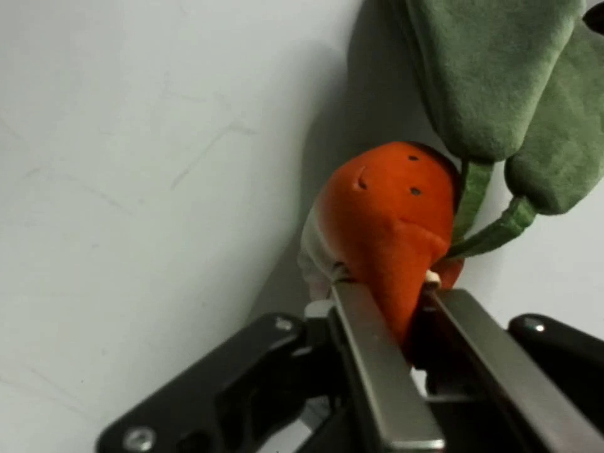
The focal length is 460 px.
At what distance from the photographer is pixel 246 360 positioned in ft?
0.33

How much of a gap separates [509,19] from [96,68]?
0.14 m

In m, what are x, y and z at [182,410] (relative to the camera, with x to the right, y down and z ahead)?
(-0.022, 0.034, 0.085)

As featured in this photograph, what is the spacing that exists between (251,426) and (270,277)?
109 millimetres

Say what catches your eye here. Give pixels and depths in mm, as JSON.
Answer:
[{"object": "plush toy", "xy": [385, 195], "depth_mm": 134}]

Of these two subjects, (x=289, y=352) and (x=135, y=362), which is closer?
(x=289, y=352)

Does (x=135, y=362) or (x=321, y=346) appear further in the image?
(x=135, y=362)

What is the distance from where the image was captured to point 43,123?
16.6 centimetres

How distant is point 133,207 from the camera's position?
0.603 ft

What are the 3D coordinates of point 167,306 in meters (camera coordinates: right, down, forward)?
(-0.058, 0.035, 0.199)

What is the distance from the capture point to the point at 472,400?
97mm

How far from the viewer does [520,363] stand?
98 mm

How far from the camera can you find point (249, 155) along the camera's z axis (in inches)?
7.51

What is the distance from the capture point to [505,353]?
3.99 inches

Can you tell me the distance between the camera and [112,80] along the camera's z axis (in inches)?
6.65

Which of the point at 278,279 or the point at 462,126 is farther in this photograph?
the point at 278,279

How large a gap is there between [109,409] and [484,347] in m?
0.17

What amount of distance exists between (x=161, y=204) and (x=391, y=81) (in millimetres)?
109
